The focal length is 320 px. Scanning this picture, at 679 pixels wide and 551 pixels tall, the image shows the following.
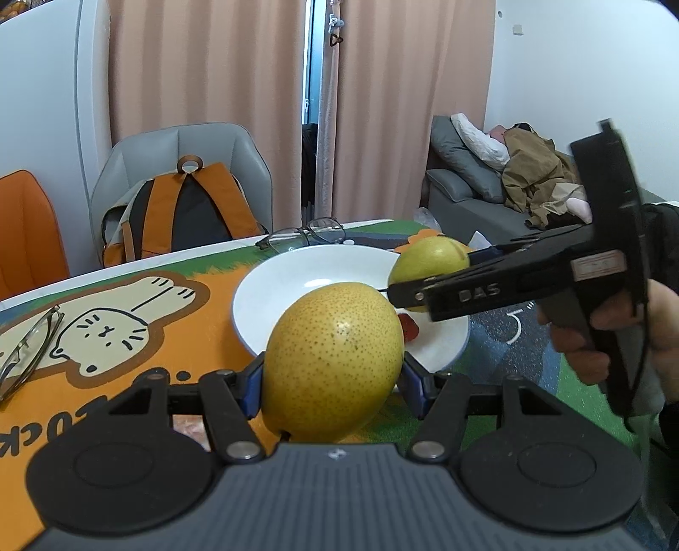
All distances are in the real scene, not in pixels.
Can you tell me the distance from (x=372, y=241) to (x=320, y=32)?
1386mm

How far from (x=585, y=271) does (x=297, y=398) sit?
144mm

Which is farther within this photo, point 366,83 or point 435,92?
point 435,92

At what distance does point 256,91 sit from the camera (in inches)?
47.37

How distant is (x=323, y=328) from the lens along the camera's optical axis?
0.372ft

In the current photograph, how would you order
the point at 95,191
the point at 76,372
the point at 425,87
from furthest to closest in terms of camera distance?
the point at 425,87 → the point at 95,191 → the point at 76,372

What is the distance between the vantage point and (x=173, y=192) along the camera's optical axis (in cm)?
60.7

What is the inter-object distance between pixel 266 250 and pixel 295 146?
1.18 m

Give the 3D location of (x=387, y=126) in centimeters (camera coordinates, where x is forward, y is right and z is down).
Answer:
(161.7, 29.4, -88.6)

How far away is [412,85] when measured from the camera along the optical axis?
1.56 m

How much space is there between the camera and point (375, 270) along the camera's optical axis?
0.34m

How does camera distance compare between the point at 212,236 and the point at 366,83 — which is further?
the point at 366,83

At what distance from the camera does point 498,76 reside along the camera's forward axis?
1847 millimetres

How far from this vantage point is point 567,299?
0.471 feet

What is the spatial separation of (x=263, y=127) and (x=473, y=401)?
149.0 centimetres

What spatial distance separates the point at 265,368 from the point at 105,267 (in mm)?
629

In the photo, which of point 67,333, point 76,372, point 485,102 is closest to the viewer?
point 76,372

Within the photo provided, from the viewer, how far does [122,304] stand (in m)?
0.30

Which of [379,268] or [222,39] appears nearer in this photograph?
[379,268]

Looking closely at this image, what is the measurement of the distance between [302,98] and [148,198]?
99.9 centimetres

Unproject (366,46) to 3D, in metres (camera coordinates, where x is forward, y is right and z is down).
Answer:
(1.284, 0.156, -1.217)

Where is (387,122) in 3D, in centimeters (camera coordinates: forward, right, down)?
(160.1, 29.2, -90.4)

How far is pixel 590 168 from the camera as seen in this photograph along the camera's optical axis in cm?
10.4
